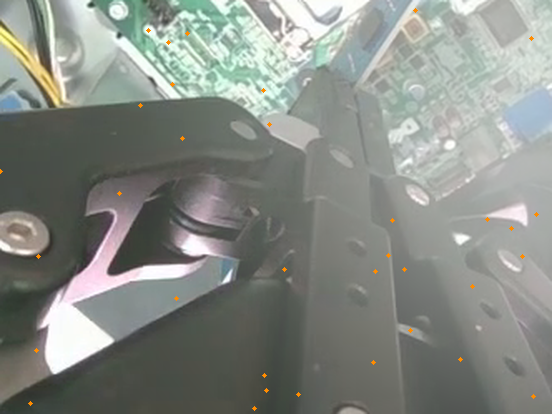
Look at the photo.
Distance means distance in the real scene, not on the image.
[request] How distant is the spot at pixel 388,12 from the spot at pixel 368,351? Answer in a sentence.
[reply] The vector from the spot at pixel 368,351 to the spot at pixel 388,12 has a length of 11.2 cm.
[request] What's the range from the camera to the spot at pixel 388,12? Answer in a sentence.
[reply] From where the picture was taken, the spot at pixel 388,12 is about 16.6 cm away.
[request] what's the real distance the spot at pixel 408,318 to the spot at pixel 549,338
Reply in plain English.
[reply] Straight-line distance, the spot at pixel 408,318 to the spot at pixel 549,338: 2.5 cm.
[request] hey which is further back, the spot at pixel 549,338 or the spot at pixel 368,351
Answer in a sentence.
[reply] Between the spot at pixel 549,338 and the spot at pixel 368,351, the object deeper in the scene is the spot at pixel 549,338.
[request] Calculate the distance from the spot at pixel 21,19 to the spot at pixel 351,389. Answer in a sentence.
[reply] Between the spot at pixel 21,19 and the spot at pixel 351,389, the distance is 26.6 cm.
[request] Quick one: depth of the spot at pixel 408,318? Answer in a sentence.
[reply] Seen from the camera, the spot at pixel 408,318 lies at a depth of 10.3 cm.
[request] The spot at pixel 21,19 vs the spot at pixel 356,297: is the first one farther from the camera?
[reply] yes
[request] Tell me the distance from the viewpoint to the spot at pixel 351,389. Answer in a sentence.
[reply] The camera sees the spot at pixel 351,389 at a depth of 7.0 cm.
